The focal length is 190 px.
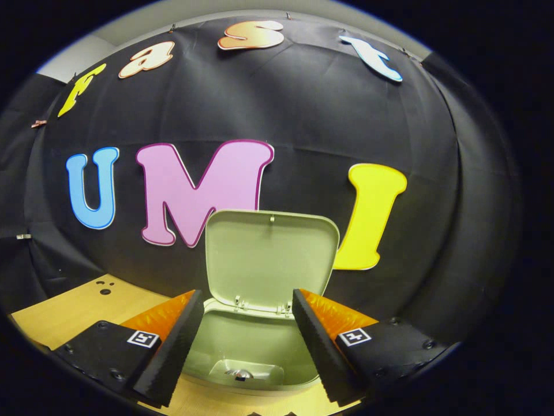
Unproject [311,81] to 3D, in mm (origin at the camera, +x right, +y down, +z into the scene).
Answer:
(98, -335, 338)

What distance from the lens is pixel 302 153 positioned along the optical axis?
0.376 m

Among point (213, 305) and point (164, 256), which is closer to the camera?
point (213, 305)

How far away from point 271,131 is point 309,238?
0.264 m

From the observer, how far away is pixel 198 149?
0.372 m

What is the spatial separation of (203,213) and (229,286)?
0.697 feet

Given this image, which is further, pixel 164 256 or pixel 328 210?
pixel 164 256

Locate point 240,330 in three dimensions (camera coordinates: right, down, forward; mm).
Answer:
(-61, 278, 293)

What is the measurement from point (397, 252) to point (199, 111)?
25.65 inches

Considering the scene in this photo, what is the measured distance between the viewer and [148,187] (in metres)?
0.389

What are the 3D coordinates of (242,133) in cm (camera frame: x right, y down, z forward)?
(-6.8, -18.1, 36.7)

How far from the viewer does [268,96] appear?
0.349m

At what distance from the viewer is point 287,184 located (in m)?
0.392

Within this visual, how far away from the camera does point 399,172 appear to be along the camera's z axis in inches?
14.73

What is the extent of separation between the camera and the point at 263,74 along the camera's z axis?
33.5 cm

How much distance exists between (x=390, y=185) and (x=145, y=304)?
92.0 centimetres

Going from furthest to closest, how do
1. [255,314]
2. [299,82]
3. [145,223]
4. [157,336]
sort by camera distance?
[145,223], [299,82], [255,314], [157,336]

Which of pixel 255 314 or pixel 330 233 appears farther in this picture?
pixel 255 314

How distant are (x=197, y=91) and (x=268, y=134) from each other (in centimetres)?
22.5

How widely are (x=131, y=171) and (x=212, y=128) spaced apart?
258 millimetres

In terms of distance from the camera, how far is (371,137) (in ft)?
1.191

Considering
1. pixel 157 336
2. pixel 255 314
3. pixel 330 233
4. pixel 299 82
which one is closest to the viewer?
pixel 157 336

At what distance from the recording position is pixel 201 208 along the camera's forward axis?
1.329 feet
